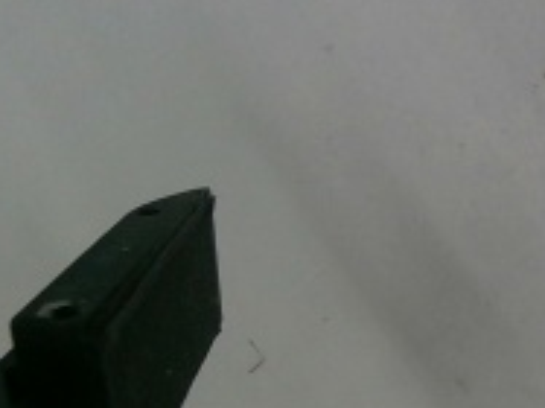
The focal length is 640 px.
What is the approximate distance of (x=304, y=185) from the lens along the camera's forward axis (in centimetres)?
16.6

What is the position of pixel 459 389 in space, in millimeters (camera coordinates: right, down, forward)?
(48, 48, 158)

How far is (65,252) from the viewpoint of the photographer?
18.3 centimetres

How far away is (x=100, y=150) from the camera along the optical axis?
180 mm

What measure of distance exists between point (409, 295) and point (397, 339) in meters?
0.01

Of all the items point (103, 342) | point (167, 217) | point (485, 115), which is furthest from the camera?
point (485, 115)

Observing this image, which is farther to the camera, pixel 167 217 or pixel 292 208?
pixel 292 208

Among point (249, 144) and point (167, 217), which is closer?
point (167, 217)

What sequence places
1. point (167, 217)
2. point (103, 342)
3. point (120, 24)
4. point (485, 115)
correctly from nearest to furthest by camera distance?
point (103, 342) → point (167, 217) → point (485, 115) → point (120, 24)

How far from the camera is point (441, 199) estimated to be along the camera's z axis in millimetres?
158

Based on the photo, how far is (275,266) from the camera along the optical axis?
0.17 m

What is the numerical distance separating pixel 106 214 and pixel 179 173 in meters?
0.02

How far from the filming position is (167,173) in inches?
6.91

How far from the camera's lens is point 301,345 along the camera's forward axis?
168mm

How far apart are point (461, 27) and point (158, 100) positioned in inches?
3.22

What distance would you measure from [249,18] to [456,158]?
6.5 centimetres

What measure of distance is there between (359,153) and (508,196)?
0.04 meters

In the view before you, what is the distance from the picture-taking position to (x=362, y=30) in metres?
0.16

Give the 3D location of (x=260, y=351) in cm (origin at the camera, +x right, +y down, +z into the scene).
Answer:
(-0.2, 3.8, 17.0)

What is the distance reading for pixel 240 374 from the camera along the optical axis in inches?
6.77

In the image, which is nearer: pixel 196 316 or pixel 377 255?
pixel 196 316

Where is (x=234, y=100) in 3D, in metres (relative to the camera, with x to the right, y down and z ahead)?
(-0.009, -0.027, 0.171)

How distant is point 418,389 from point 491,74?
0.273 feet
